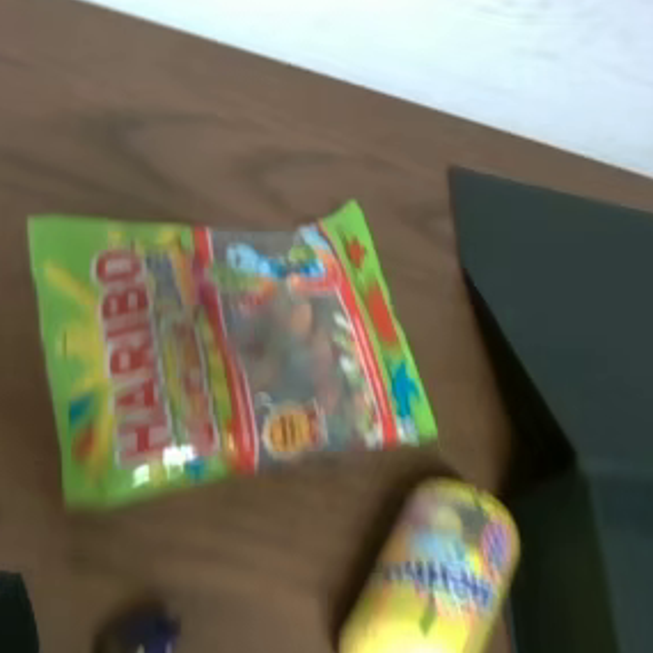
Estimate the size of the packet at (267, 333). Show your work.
Physical size ≈ 17.7 cm
Edge pixels: (48, 364), (393, 316)
Apparent size = √((393 − 48)² + (364 − 316)²) = 348 px
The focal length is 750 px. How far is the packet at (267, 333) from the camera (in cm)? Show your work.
Depth = focal length × physical size / apparent size = 750 × 17.7 / 348 = 38.1 cm
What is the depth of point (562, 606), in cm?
34.7
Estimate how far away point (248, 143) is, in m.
0.457
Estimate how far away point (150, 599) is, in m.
0.322
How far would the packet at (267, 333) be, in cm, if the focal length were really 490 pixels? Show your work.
Depth = focal length × physical size / apparent size = 490 × 17.7 / 348 = 24.9 cm
